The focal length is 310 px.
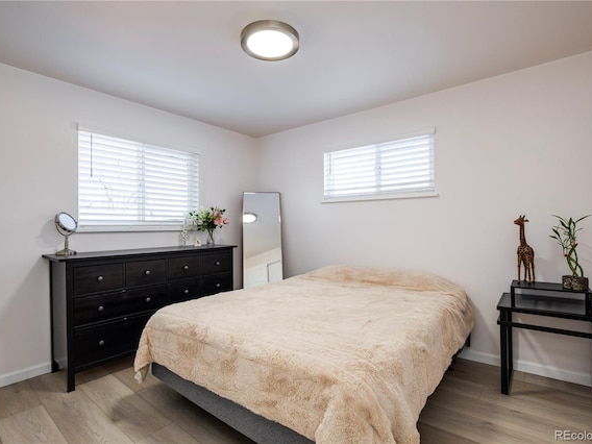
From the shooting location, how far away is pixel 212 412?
1.75m

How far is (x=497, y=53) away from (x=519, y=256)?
1.57 m

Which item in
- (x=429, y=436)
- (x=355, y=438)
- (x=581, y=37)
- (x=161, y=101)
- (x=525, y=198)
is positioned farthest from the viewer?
(x=161, y=101)

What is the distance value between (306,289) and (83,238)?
2111 mm

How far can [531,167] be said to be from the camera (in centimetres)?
264

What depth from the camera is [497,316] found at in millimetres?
2795

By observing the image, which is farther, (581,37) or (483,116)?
(483,116)

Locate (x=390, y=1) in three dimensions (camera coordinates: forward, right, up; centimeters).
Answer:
(182, 54, 127)

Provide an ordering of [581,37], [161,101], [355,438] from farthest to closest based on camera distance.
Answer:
[161,101], [581,37], [355,438]

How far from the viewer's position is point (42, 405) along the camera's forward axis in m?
2.11

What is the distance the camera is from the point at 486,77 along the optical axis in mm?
2808

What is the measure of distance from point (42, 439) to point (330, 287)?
2300 mm

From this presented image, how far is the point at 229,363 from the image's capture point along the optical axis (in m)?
1.62

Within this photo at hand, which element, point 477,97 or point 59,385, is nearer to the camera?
point 59,385

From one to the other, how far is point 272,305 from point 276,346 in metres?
0.78

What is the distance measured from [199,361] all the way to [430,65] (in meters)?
2.74

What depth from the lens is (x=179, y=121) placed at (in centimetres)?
364

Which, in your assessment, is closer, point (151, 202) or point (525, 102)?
point (525, 102)

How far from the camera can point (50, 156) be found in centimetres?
266

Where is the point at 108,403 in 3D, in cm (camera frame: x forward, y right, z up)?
(215, -130, -126)

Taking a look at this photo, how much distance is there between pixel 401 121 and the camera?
10.8 ft

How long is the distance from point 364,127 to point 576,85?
1775 mm

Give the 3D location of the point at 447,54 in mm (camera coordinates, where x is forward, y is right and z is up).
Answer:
(2402, 1142, 1265)
